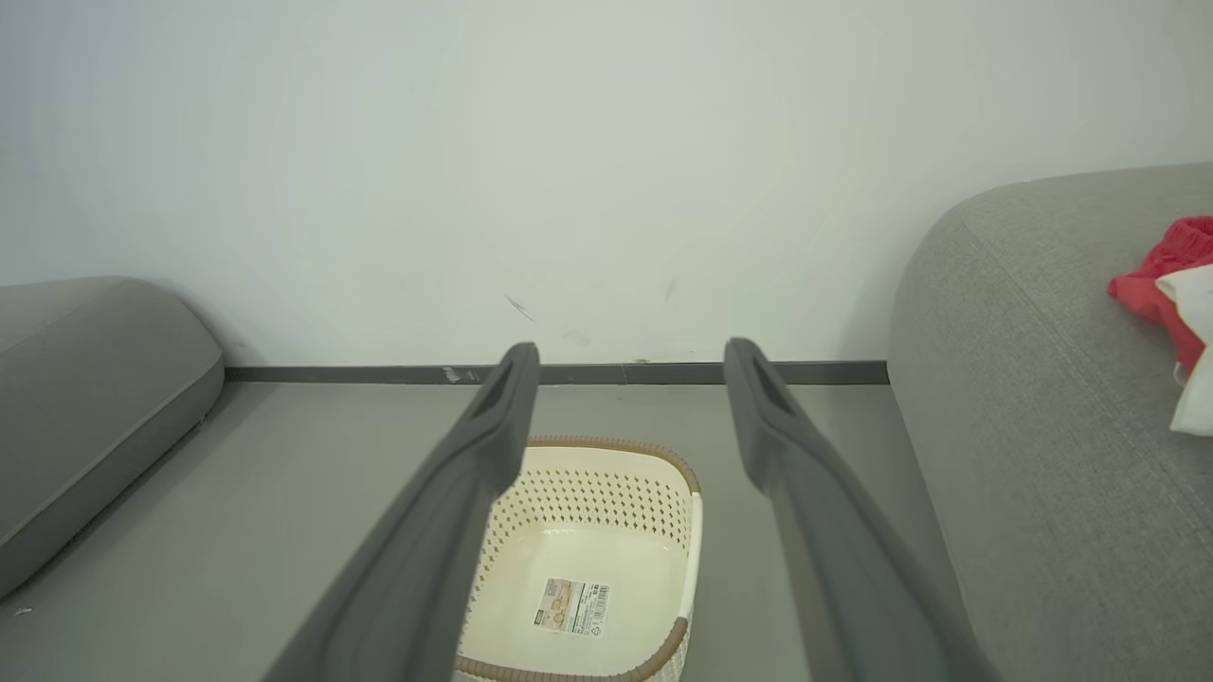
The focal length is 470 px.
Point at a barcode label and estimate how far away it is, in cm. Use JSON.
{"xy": [574, 600], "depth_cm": 53.2}
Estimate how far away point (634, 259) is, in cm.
65.3
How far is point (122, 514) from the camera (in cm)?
77.5
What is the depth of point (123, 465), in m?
0.77
